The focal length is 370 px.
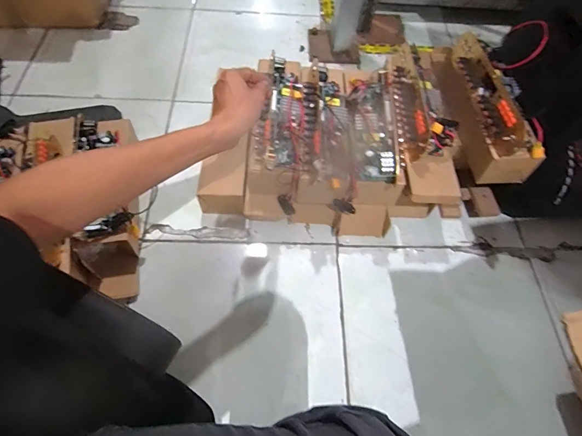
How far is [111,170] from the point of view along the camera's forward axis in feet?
1.272

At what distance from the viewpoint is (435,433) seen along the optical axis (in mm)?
584

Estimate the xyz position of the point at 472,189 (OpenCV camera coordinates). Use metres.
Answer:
(0.389, -0.062, 0.783)

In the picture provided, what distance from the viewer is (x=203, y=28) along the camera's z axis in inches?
42.79

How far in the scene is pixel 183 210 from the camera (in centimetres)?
78.4

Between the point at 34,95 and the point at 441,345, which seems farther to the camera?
the point at 34,95

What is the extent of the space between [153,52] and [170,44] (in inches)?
2.32

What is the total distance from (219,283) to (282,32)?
2.552ft

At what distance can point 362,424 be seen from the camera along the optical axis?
0.198m

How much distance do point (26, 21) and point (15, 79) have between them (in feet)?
0.877

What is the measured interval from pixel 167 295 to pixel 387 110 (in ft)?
1.769

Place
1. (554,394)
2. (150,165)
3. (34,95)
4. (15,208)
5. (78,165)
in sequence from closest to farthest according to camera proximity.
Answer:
(15,208) → (78,165) → (150,165) → (554,394) → (34,95)

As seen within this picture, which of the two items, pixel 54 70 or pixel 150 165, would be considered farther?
pixel 54 70

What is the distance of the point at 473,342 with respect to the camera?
0.651 meters

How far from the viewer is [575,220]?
2.613 feet

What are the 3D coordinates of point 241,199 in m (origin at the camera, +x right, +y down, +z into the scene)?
(-0.099, -0.037, 0.724)

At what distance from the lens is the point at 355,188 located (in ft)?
2.170

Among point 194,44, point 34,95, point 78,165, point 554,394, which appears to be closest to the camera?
point 78,165

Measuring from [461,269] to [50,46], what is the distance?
3.970 ft

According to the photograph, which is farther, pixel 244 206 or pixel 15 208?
pixel 244 206

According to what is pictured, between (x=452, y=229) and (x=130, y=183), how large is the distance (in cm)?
64.9

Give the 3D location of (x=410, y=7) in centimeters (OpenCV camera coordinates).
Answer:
(37.2, -66.0, 114.2)

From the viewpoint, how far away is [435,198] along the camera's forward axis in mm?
662
